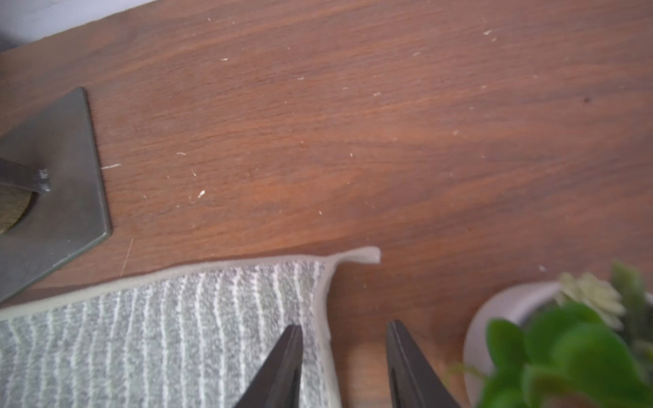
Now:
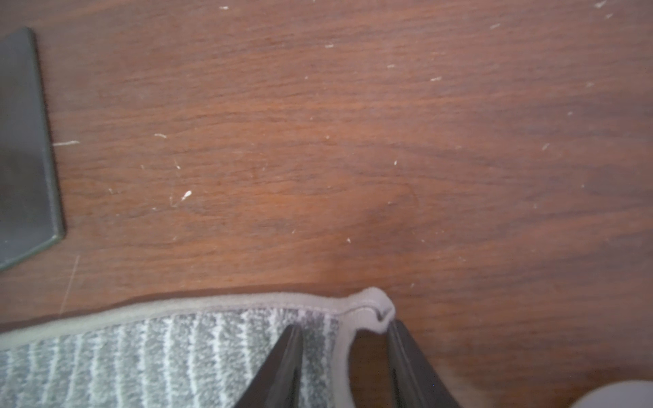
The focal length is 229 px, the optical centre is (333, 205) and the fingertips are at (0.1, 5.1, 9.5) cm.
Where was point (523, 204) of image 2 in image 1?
[442, 173]
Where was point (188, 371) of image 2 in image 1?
[214, 310]
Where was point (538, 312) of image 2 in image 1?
[457, 248]
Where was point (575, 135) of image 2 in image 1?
[475, 122]
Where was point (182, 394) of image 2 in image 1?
[210, 328]
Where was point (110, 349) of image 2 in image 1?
[158, 296]
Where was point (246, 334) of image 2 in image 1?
[256, 280]
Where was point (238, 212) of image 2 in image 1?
[240, 201]
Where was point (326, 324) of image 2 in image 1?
[316, 269]
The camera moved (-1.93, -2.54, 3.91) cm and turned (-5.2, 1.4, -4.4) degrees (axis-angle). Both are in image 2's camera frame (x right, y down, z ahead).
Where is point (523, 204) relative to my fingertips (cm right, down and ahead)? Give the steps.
Same point in image 1: (442, 173)
Lens distortion: small
Corrected for the turn = (442, 173) rotated by (5.2, -1.4, 4.4) degrees = (440, 160)
Shift in x = 440 - 523 = -83 px
Pixels from centre = 440 - 333 = 107 px
Depth = (focal length * move right - pixels from centre * move ahead) / shift = (229 * (-1.93) - 107 * 3.91) / (-83) = (-441.97 - 418.37) / (-83) = -860.34 / (-83) = 10.4 cm
Right of the camera = (x - centre x) * depth / focal length = (523 - 333) * 10.4 / 229 = 8.6 cm
Down from the camera = (y - centre y) * depth / focal length = (204 - 205) * 10.4 / 229 = 0.0 cm
Offset = (right, down, depth) - fingertips = (8.6, 0.0, 10.4) - (0.1, 5.1, 9.5) = (8.5, -5.1, 0.9) cm
Between the fingers? no
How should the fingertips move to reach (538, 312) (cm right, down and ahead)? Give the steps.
Same point in image 1: (457, 248)
Lens distortion: small
Corrected for the turn = (457, 248) rotated by (5.2, -1.4, 4.4) degrees = (445, 235)
Shift in x = 445 - 538 = -93 px
Pixels from centre = 445 - 333 = 112 px
Depth = (focal length * move right - pixels from centre * move ahead) / shift = (229 * (-1.93) - 112 * 3.91) / (-93) = (-441.97 - 437.92) / (-93) = -879.89 / (-93) = 9.5 cm
Right of the camera: about 8.5 cm
Down from the camera: about 4.2 cm
Offset = (right, down, depth) - fingertips = (8.5, 4.2, 9.5) - (0.1, 5.1, 9.5) = (8.4, -0.9, 0.0) cm
Between the fingers? no
